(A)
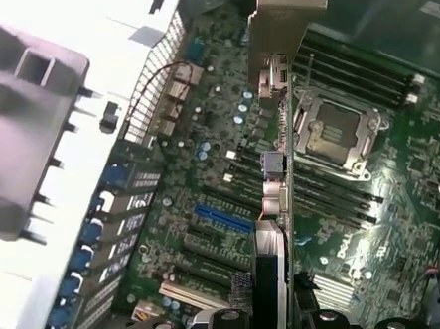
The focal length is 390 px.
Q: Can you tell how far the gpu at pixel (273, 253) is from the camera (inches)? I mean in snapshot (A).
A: Relative to the camera, the gpu at pixel (273, 253) sits at a depth of 5.3 inches.
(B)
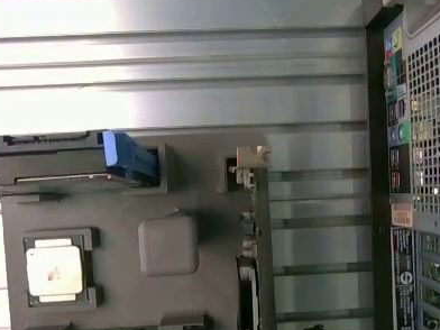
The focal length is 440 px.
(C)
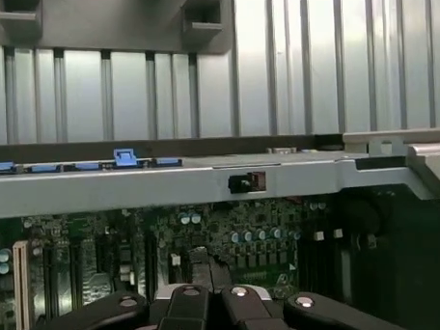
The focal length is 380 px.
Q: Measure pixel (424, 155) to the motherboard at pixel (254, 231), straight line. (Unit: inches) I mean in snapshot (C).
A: The actual distance between pixel (424, 155) and the motherboard at pixel (254, 231) is close to 6.6 inches.
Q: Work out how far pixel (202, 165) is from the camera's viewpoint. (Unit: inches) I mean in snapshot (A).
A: From where the picture was taken, pixel (202, 165) is about 15.5 inches away.
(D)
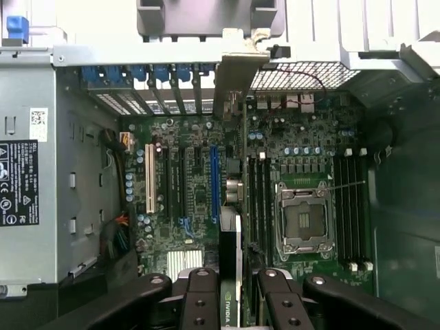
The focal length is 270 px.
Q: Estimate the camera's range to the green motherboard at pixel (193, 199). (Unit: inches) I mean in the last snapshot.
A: The distance between the camera and the green motherboard at pixel (193, 199) comes out to 14.0 inches.
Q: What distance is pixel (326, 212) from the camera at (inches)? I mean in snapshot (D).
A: From the lens, pixel (326, 212) is about 14.1 inches away.
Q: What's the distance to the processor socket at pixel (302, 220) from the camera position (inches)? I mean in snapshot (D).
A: The range from the camera to the processor socket at pixel (302, 220) is 14.1 inches.
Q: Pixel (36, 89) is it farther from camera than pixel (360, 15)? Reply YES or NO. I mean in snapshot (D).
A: NO
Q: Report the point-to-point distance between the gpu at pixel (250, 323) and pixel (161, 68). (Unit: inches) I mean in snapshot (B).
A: Between the gpu at pixel (250, 323) and pixel (161, 68), the distance is 8.7 inches.
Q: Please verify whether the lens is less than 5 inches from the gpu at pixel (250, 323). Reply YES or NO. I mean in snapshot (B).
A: NO
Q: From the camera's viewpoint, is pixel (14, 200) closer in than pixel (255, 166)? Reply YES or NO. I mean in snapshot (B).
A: NO
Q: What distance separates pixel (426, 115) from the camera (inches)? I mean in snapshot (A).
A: Seen from the camera, pixel (426, 115) lies at a depth of 15.0 inches.
